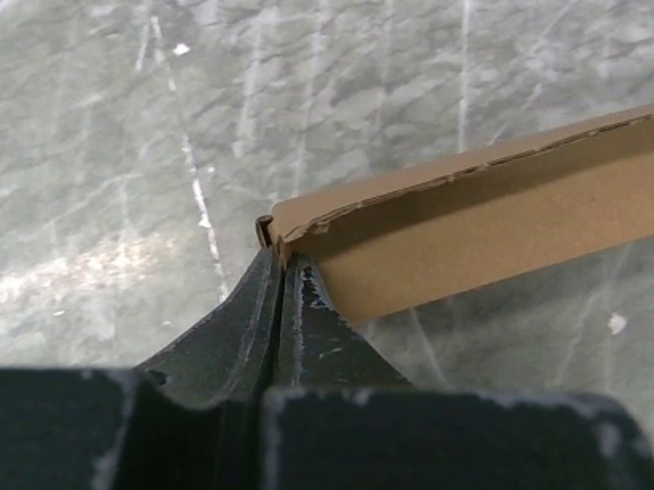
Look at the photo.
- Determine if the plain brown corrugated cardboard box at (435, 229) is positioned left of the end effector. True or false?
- False
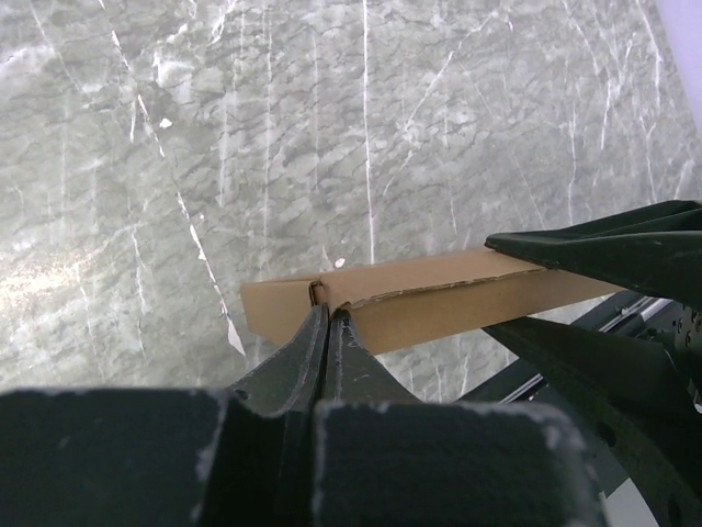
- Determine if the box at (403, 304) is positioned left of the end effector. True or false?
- False
